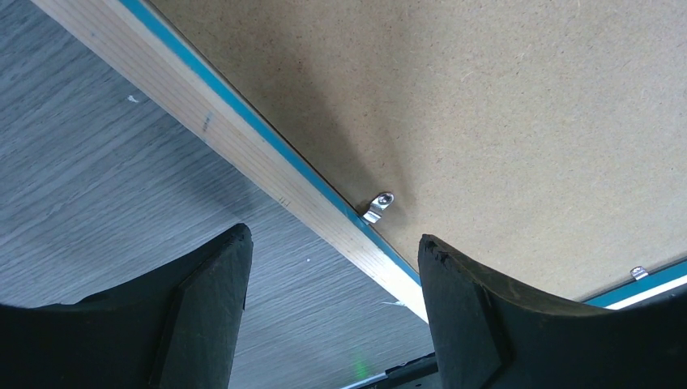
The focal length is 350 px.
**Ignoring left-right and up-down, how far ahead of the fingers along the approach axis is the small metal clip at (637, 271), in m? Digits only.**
0.028

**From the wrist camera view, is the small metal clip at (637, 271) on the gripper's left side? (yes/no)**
no

